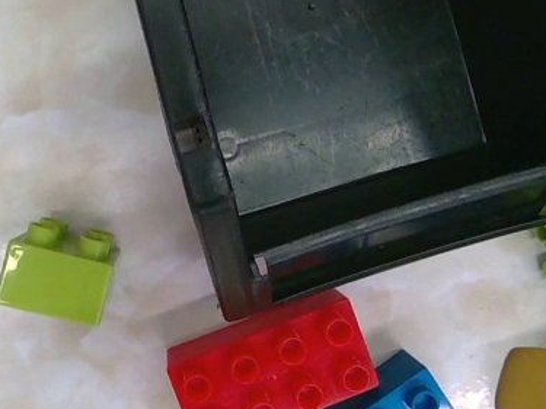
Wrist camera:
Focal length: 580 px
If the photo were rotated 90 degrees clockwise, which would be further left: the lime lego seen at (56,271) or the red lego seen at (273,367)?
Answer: the red lego
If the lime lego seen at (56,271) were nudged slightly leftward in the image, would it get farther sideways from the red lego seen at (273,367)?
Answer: yes
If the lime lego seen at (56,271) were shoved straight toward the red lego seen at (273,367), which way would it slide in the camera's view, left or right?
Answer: right
